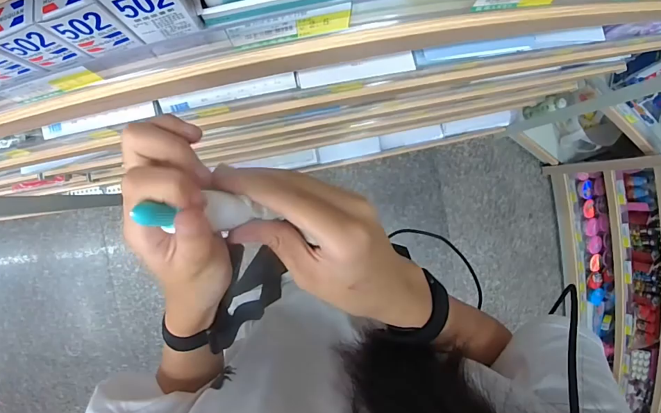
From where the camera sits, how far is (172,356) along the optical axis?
31.0cm

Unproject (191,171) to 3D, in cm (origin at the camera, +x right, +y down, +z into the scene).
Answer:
(-6.9, -1.7, 20.2)

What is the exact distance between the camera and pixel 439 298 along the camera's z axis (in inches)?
11.99

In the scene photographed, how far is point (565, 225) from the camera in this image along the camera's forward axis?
1.400 m

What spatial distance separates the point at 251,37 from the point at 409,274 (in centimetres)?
18.9

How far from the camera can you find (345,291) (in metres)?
0.249

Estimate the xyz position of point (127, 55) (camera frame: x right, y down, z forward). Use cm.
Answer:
(-13.2, -9.7, 24.3)

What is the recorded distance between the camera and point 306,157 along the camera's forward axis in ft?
3.983

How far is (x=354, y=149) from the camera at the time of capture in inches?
49.32

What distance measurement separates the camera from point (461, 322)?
32.6cm

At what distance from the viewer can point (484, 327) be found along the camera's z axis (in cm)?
33.9

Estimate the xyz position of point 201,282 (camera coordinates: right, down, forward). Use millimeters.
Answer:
(-71, 44, 229)

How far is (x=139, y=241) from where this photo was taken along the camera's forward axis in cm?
20.4
